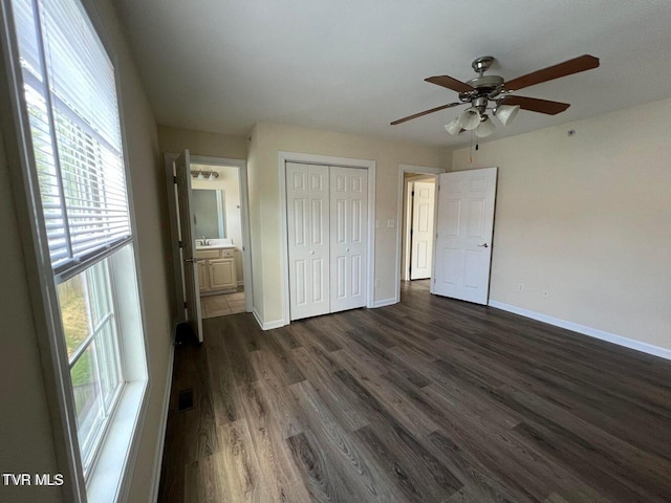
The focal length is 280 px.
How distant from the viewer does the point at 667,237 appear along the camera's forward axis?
2.63m

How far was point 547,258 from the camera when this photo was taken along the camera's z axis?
3.50 metres

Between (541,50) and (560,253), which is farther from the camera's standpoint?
(560,253)

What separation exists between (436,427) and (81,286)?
2.07 m

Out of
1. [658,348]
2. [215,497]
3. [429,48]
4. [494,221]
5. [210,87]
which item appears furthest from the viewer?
[494,221]

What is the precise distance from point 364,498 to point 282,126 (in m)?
3.35

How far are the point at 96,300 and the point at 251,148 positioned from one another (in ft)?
9.09

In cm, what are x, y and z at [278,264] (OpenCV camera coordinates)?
(-70, 16, 340)

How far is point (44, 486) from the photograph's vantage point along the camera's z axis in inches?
19.6

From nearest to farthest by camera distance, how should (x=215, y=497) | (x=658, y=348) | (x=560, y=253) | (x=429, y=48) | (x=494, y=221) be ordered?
(x=215, y=497), (x=429, y=48), (x=658, y=348), (x=560, y=253), (x=494, y=221)

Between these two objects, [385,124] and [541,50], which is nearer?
[541,50]

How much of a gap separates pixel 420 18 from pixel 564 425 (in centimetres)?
267

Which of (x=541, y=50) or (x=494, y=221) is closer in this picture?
(x=541, y=50)

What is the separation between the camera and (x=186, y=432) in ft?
5.87

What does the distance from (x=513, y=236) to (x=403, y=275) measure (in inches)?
95.0

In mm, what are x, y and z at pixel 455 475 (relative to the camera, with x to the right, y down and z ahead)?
(652, 1216, 1503)

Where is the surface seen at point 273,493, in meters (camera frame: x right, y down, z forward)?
(-0.32, 1.23, 1.41)

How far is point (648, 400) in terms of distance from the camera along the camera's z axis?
209 cm

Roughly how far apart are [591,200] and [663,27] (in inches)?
76.5

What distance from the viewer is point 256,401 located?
2082mm

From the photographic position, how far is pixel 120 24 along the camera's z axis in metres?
1.49

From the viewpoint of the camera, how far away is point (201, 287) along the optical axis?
185 inches

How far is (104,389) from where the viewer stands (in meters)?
1.12
